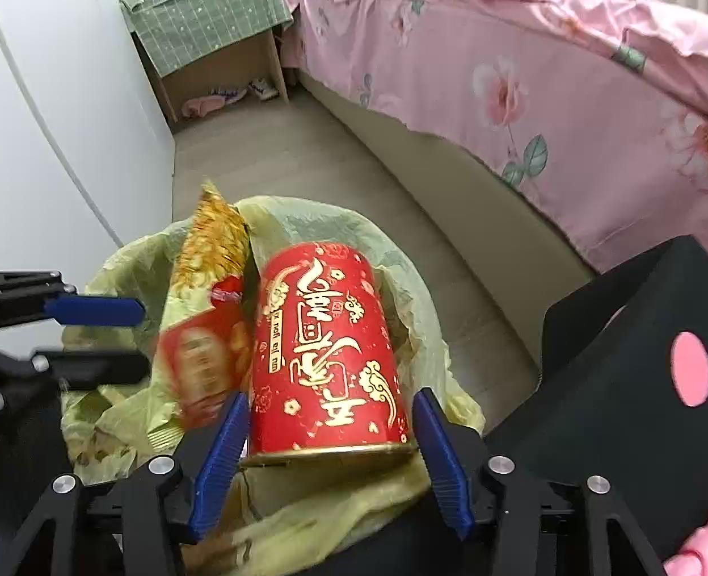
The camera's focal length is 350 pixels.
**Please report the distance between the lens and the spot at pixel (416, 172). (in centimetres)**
about 81.2 cm

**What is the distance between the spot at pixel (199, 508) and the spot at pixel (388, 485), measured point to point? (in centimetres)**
about 6.8 cm

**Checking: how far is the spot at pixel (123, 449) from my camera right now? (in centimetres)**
about 13.6 cm

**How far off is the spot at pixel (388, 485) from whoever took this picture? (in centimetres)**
about 10.6 cm

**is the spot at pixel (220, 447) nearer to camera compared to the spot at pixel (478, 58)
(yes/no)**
yes

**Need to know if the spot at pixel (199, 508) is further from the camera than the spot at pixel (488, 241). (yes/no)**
no

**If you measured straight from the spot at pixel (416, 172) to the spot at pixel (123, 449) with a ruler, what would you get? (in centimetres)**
about 81.1 cm

